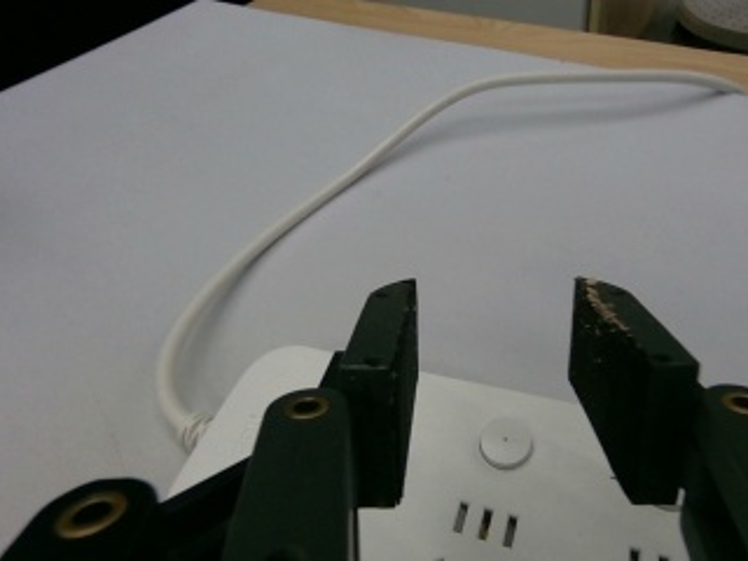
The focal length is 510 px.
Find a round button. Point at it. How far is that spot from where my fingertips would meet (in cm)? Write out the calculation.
Where the fingertips would meet: at (492, 309), depth ≈ 11.2 cm
Round button: at (506, 442), depth ≈ 14.2 cm
Forward = object depth − fingertip depth = 14.2 − 11.2 = 3.0 cm
Right of the fingertips ≈ 0.6 cm
Down from the fingertips ≈ 3.9 cm
Total distance = √(forward² + right² + down²) = √(3.0² + 0.6² + 3.9²) = 5.0 cm
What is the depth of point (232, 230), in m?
0.266
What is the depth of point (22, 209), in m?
0.300
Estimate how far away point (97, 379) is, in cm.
20.8
